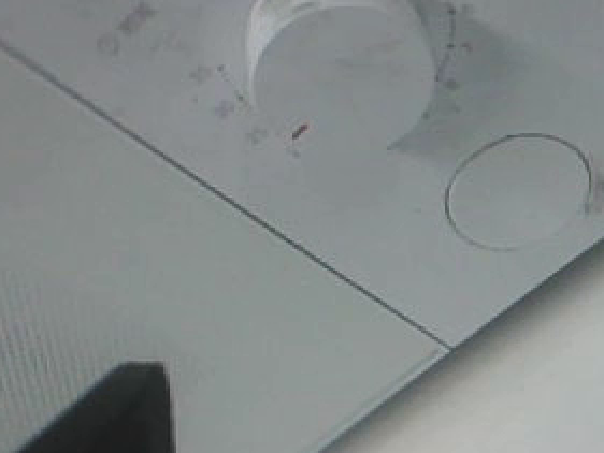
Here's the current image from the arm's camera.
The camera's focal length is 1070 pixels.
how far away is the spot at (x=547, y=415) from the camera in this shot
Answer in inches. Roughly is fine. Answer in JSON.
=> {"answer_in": 11}
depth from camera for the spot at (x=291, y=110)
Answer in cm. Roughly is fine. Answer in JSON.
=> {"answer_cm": 21}
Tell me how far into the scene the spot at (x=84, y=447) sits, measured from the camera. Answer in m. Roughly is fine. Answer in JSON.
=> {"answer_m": 0.10}
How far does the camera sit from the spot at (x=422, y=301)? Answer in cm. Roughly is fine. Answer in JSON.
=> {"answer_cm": 27}
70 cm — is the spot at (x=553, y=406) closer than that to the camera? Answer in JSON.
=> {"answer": true}
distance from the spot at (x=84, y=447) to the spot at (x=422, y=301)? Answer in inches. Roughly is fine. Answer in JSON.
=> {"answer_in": 7}
